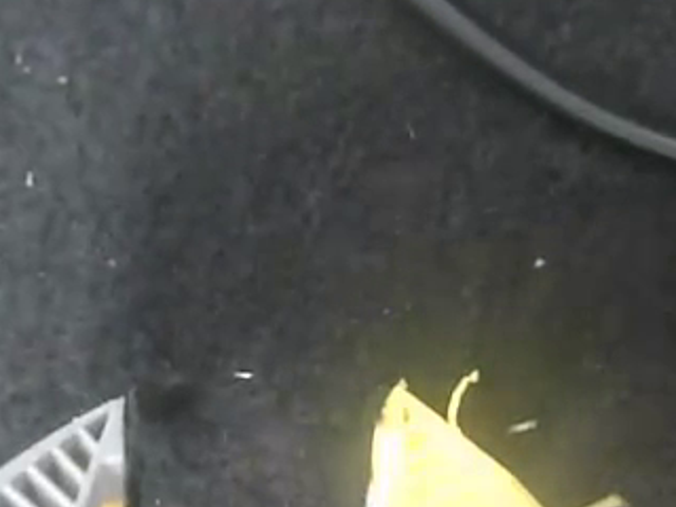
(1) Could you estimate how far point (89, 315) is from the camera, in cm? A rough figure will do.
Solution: The camera is 12cm from point (89, 315).
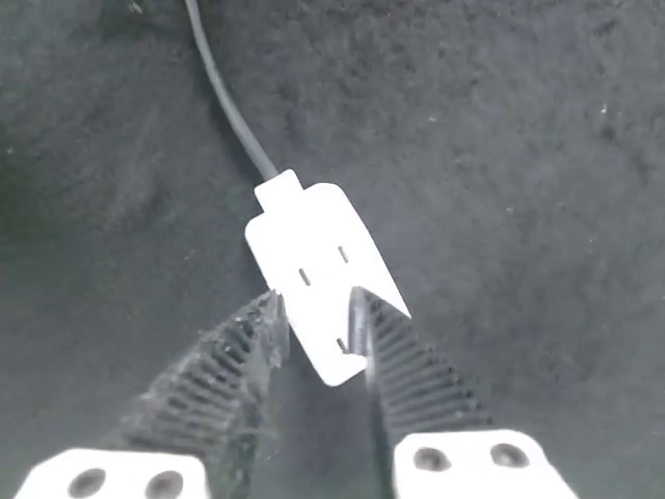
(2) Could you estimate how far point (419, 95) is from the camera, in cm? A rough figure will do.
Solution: The camera is 13cm from point (419, 95).
